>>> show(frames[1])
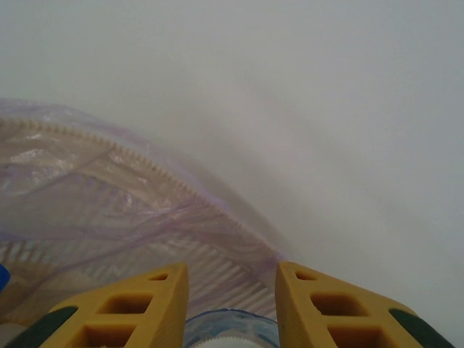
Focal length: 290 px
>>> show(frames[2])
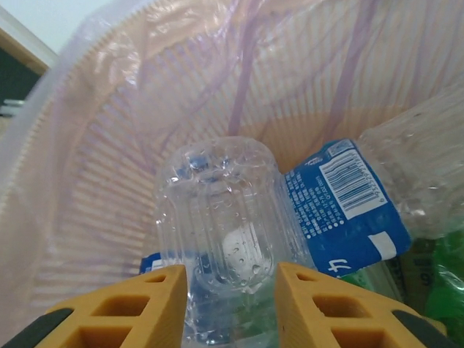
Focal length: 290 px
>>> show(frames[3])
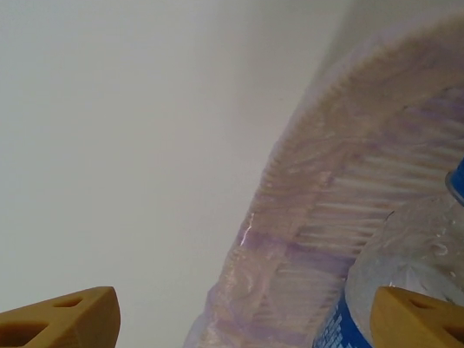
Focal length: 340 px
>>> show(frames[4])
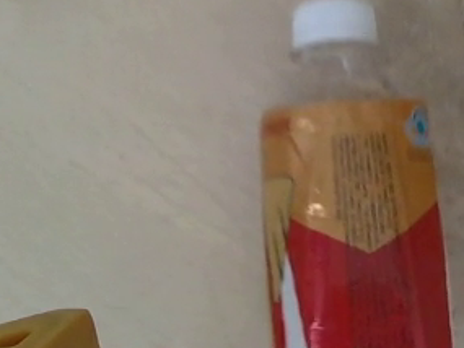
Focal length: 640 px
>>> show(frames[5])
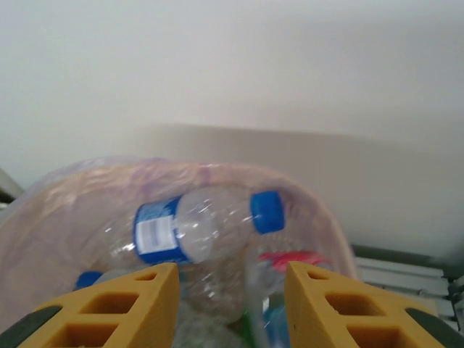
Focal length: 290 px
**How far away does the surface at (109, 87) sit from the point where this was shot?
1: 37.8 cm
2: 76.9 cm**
1

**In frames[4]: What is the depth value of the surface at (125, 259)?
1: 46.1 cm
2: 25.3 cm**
2

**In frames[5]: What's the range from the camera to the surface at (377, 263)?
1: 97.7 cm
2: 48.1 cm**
2

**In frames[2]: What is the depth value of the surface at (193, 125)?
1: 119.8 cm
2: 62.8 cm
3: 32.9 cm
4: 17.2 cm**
4

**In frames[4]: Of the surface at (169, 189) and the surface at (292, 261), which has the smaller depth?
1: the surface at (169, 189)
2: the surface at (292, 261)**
2

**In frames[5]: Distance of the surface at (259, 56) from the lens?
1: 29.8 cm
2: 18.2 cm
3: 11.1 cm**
1

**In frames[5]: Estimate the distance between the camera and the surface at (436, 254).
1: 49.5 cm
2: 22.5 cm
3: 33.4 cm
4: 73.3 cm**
1

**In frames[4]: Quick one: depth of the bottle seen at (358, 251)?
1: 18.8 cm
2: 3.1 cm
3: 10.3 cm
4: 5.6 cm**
1

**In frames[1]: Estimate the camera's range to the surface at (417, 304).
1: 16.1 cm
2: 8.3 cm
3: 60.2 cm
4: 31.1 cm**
4

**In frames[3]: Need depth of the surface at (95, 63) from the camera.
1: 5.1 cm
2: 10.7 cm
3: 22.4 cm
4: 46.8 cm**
3

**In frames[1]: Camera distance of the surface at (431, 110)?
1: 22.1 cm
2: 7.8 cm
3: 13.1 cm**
1

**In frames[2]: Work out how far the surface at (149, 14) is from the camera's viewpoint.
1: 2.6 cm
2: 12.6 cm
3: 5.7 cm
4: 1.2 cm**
2

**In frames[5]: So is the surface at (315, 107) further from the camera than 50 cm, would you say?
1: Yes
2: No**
2

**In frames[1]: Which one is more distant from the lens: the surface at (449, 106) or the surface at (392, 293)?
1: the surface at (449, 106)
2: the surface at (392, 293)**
2

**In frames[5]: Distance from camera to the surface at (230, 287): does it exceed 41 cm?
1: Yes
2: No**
2

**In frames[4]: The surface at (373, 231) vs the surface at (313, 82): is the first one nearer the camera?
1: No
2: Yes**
2

